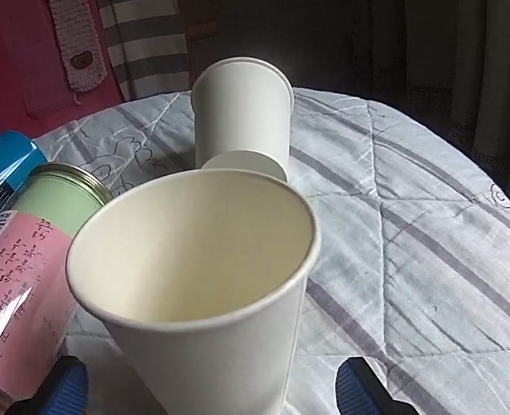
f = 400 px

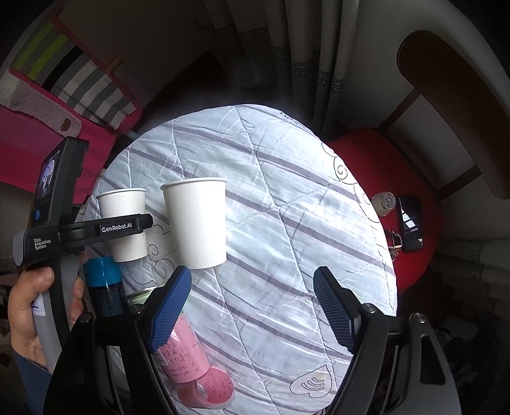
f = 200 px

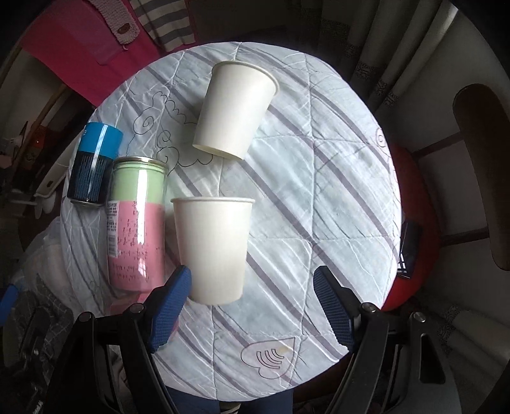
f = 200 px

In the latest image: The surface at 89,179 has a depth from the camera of 18.5 cm.
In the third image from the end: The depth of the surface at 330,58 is 141.3 cm.
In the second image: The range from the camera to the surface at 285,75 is 65.3 cm.
